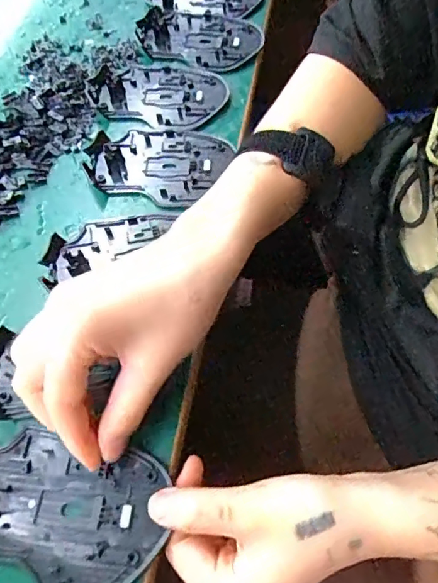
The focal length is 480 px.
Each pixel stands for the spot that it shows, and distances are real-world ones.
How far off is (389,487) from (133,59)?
1.310ft

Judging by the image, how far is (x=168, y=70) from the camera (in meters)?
0.43

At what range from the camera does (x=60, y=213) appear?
1.182 ft

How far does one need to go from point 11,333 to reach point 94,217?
0.328ft

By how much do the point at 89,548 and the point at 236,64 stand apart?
1.259ft

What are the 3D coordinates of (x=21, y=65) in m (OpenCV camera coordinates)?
(-0.181, -0.209, 0.431)

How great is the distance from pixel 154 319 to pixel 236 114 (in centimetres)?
23.6

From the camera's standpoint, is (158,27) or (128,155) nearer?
(128,155)

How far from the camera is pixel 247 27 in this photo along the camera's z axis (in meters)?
0.44

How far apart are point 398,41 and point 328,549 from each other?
29.7 cm

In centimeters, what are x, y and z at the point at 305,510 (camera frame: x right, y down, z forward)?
(4.4, 10.9, 25.2)

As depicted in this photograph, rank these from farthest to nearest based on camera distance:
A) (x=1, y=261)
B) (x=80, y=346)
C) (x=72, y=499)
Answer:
(x=1, y=261)
(x=72, y=499)
(x=80, y=346)

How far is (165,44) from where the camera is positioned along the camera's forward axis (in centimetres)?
44.1

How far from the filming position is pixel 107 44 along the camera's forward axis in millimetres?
446

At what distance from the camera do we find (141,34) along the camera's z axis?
1.457 feet

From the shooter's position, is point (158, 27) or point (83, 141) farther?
point (158, 27)

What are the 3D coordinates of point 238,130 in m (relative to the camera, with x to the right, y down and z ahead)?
(0.016, -0.134, 0.390)

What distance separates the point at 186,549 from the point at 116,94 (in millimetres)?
348

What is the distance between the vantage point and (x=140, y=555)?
0.26 m

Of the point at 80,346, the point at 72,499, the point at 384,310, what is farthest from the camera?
the point at 384,310

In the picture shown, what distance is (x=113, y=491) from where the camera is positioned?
0.28m

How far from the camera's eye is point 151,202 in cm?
36.1

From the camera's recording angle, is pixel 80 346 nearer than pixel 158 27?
Yes
